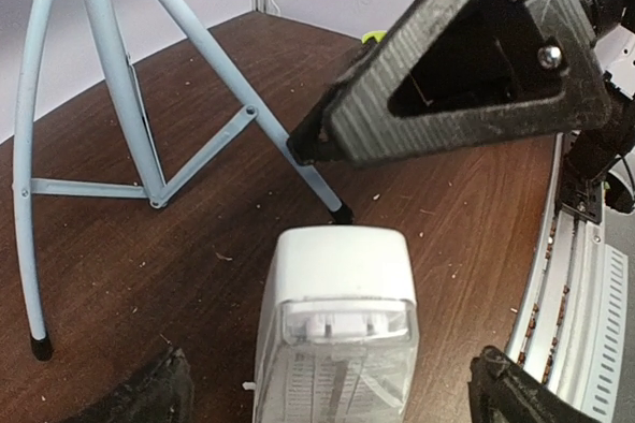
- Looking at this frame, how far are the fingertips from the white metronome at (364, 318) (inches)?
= 0.9
